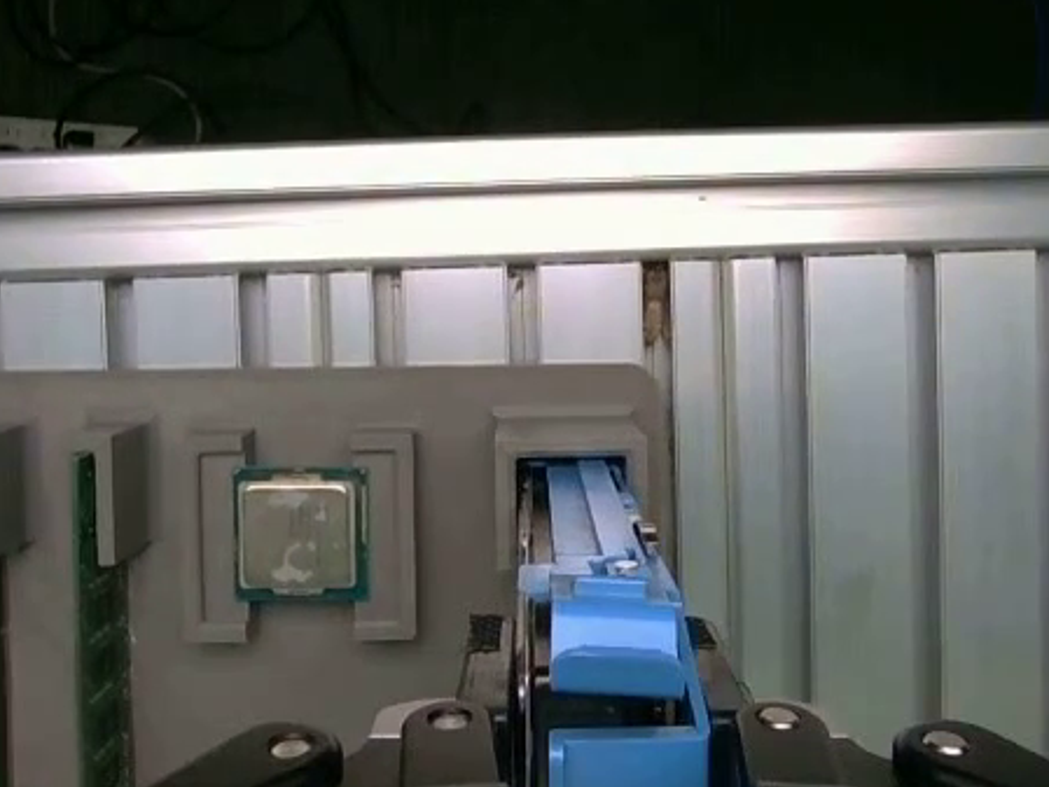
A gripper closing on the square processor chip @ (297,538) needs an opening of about 3.6 centimeters.
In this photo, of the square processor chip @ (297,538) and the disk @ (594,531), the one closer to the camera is the disk.
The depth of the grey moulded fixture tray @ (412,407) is 26.2 centimeters.
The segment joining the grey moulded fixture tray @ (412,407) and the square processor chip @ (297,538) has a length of 4.7 centimeters.
